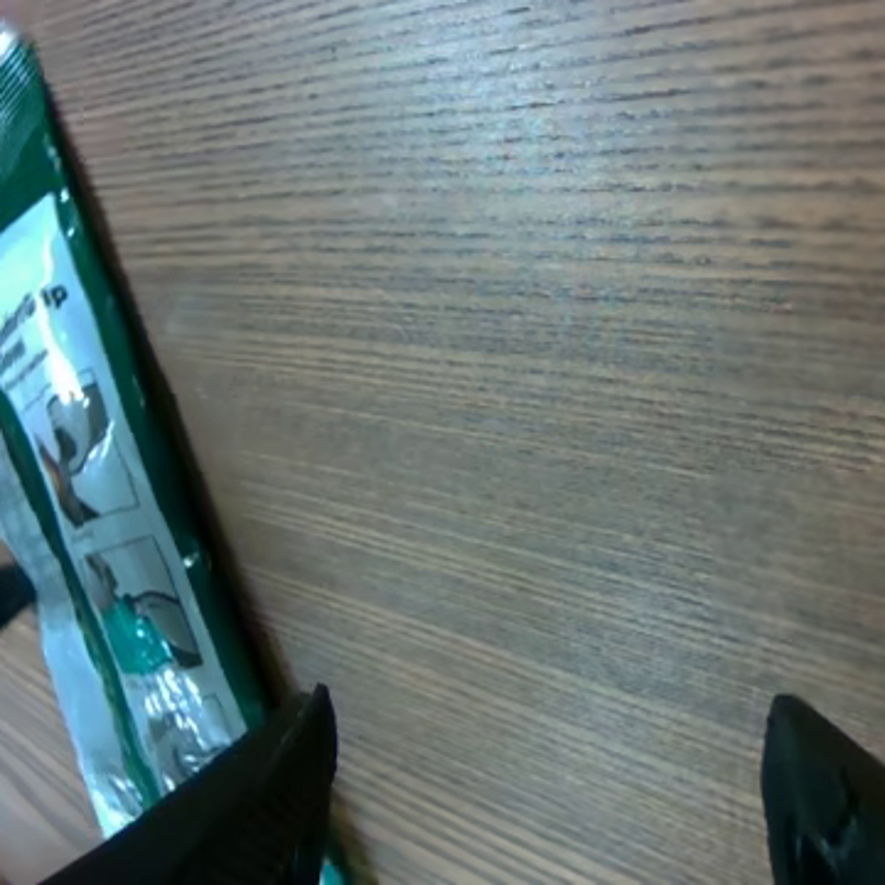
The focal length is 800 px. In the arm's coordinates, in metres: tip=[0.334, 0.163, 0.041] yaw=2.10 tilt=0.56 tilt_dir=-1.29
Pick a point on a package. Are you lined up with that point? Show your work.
Package: at (23, 333)
Going straight down, the gripper lands at: (710, 564)
Gap right in the picture ≈ -0.220 m
Gap up in the picture ≈ 0.021 m
Picture right, in the arm's axes = (cos(yaw), sin(yaw)) = (cos(2.10), sin(2.10)) = (-0.505, 0.863)
Picture up, in the arm's axes = (-sin(yaw), cos(yaw)) = (-0.863, -0.505)
Move = gap right * picture right + gap up * picture up = -0.220 * (-0.505, 0.863) + 0.021 * (-0.863, -0.505) = (0.093, -0.200) m
New position = tip + move = (0.334, 0.163) + (0.093, -0.200) = (0.427, -0.037) m
Distance to move = sqrt(0.093^2 + (-0.200)^2) = 0.221 m
Lined up (within 0.02 m)? 0.221 >= 0.02, so no
